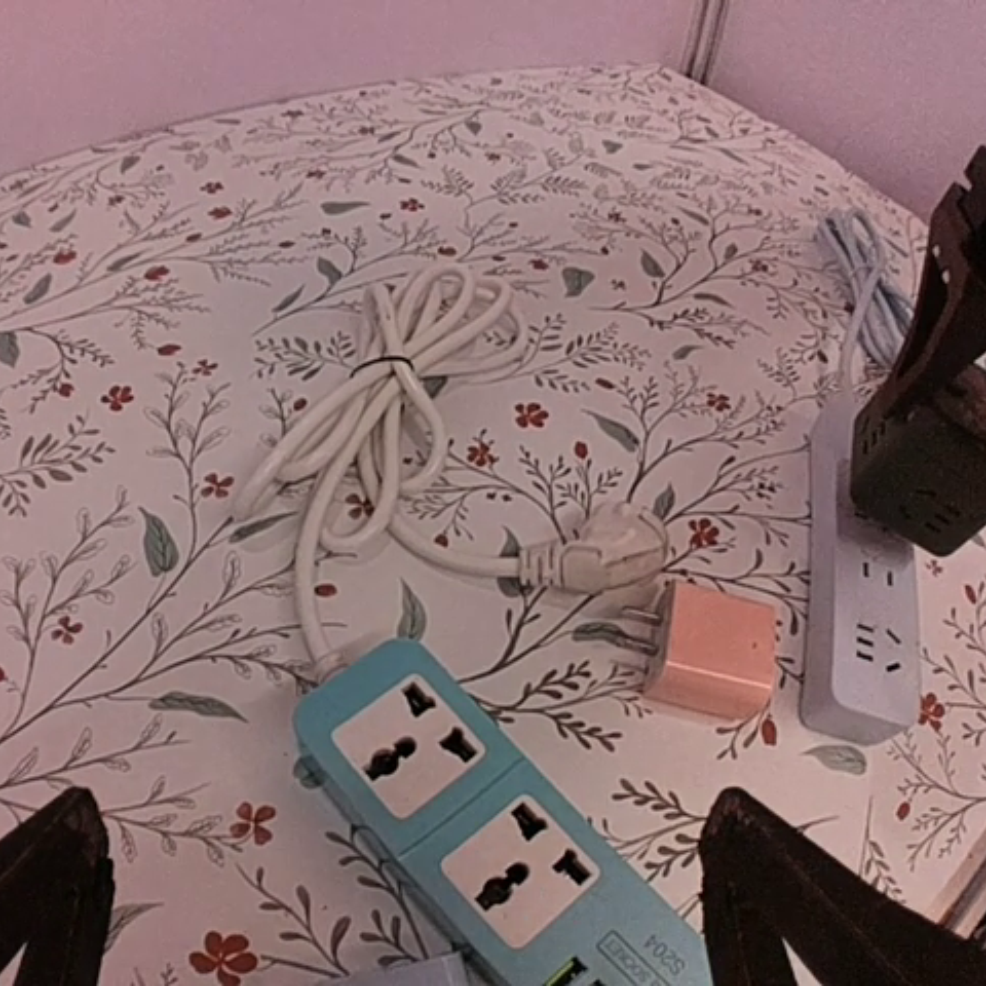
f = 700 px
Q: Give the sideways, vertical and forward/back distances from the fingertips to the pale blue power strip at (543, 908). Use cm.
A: right: 3.8; down: 8.8; forward: 3.8
